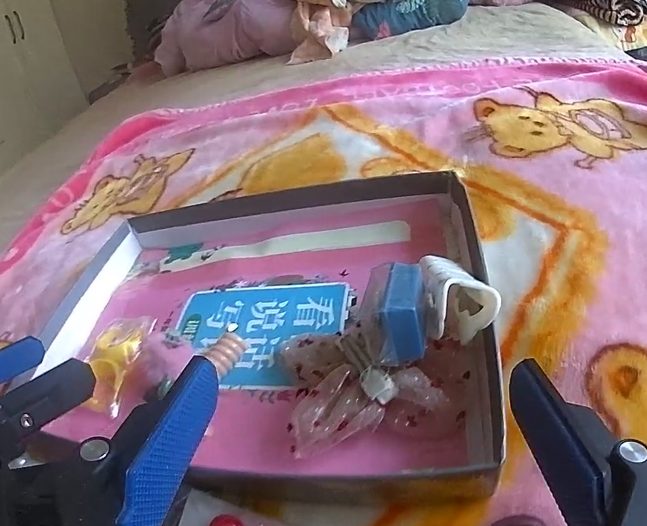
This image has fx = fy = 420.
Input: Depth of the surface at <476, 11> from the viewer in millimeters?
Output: 1131 mm
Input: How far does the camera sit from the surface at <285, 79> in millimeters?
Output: 868 mm
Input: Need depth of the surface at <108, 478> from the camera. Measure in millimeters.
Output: 68 mm
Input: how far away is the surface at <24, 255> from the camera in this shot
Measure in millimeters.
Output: 480 mm
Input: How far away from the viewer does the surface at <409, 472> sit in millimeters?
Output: 136 mm
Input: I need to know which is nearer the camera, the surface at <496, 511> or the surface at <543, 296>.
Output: the surface at <496, 511>
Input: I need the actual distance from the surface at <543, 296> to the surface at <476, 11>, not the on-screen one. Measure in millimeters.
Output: 1285 mm
